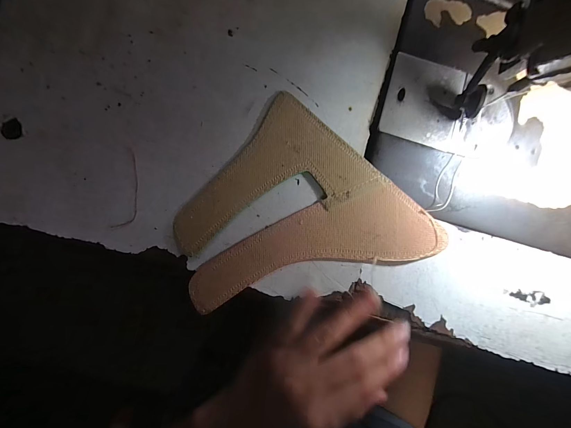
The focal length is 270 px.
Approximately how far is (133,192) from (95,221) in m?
0.031

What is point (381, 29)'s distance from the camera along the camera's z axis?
0.690 feet

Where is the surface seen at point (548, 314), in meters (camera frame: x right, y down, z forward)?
(0.194, 0.074, 0.202)

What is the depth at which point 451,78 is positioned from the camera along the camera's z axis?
0.683ft

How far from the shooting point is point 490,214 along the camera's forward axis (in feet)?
0.672

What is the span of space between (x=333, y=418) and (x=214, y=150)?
18.9cm

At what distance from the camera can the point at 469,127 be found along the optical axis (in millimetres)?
207

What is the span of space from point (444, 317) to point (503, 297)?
4.8 cm

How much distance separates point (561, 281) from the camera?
0.671 ft

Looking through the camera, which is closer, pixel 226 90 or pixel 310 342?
pixel 310 342

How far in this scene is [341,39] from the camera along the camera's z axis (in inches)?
8.21

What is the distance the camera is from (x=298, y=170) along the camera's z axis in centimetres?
20.0

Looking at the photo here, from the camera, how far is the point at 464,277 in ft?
0.660

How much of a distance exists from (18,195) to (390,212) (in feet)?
0.849

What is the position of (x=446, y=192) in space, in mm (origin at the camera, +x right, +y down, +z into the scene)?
(119, -16, 204)

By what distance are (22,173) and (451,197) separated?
1.004 feet

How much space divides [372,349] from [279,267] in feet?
0.263

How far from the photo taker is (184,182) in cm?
19.5

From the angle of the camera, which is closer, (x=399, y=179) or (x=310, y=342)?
(x=310, y=342)

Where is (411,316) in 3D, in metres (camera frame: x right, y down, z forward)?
(0.091, 0.074, 0.198)
